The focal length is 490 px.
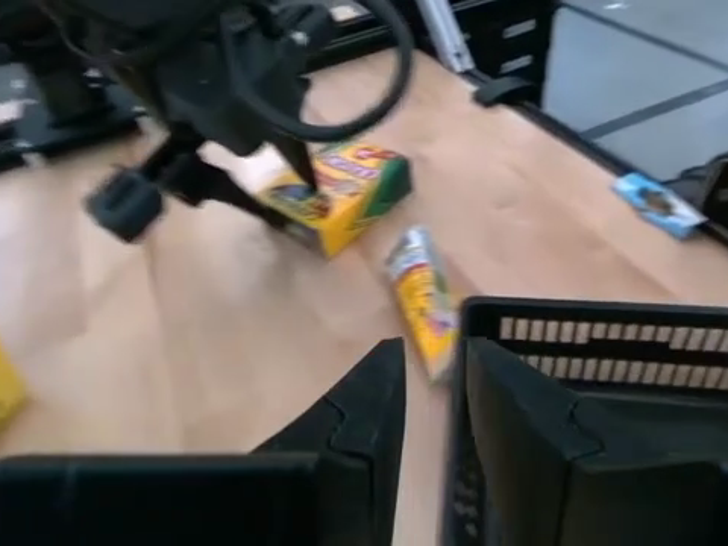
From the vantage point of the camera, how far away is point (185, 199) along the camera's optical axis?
28.7cm

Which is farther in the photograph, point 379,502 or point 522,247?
point 522,247

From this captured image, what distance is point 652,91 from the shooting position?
2.007 meters

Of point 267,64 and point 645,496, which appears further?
point 267,64

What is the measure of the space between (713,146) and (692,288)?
184.0 centimetres

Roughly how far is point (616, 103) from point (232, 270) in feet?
6.943

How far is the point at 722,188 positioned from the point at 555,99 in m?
2.017

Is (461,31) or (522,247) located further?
(461,31)

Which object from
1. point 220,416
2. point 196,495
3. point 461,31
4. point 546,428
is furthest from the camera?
point 461,31

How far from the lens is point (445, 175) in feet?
1.279

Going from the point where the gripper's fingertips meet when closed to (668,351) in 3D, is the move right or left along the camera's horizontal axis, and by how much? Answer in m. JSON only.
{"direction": "right", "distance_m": 0.121}

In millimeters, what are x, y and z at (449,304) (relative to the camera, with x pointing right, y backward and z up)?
(48, -269, -17)

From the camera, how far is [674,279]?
11.07 inches

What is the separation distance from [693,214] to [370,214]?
0.213m

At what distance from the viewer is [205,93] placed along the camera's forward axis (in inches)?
9.28

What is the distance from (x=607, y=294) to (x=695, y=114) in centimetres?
204.9

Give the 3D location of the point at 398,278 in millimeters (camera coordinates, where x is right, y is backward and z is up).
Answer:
(21, -289, -3)

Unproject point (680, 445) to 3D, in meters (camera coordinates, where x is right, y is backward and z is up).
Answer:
(0.146, -0.216, -0.079)

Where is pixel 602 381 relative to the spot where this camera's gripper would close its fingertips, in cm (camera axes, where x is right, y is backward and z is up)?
(9.9, -12.2, -3.3)

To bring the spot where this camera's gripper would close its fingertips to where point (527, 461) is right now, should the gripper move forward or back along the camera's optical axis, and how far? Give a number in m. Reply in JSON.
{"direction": "back", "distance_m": 0.039}

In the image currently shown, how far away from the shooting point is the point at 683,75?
207.0cm

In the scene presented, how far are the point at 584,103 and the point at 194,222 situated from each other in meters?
2.056

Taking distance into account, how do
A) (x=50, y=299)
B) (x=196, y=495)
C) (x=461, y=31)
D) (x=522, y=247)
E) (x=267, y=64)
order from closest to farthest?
1. (x=196, y=495)
2. (x=267, y=64)
3. (x=522, y=247)
4. (x=50, y=299)
5. (x=461, y=31)

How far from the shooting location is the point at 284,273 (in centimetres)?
33.8

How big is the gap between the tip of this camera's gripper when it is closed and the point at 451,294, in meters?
0.197

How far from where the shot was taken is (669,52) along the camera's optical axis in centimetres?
222.7

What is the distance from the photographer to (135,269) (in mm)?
365
